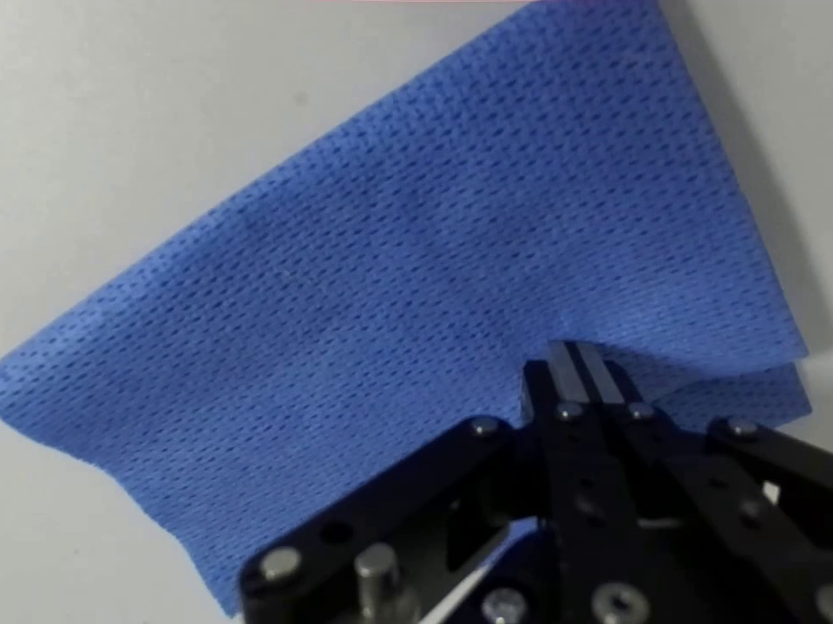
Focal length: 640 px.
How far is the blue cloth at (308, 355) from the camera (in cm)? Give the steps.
Actual span ≈ 18.4 cm
Edges: (68, 453), (737, 181)
Span in the image = √((737 − 68)² + (453 − 181)²) = 722 px
Distance = focal length × actual span ÷ span in the image = 640 × 18.4 ÷ 722 = 16.3 cm
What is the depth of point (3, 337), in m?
0.180
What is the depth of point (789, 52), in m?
0.153
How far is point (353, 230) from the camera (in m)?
0.152
